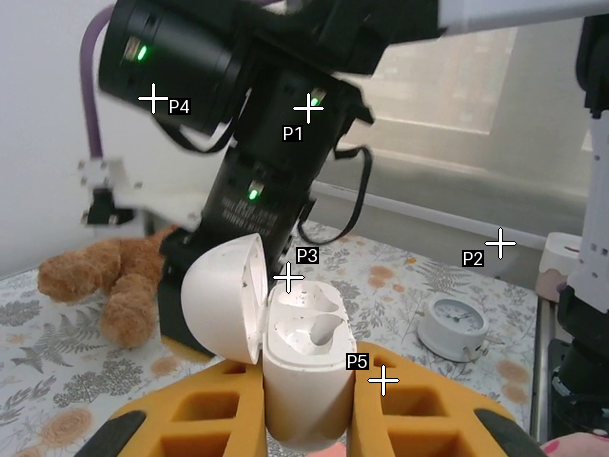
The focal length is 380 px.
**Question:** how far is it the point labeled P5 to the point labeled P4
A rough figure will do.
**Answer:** I'd say 17 cm.

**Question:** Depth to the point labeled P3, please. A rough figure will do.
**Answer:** Approximately 64 cm.

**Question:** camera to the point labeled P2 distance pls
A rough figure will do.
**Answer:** It's 79 cm away.

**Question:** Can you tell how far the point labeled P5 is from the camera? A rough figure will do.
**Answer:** I'd say 7 cm.

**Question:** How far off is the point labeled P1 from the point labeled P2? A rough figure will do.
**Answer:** Just about 73 cm.

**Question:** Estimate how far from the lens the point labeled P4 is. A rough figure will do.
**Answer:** The point labeled P4 sits about 18 cm away.

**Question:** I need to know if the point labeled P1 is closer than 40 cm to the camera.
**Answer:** yes

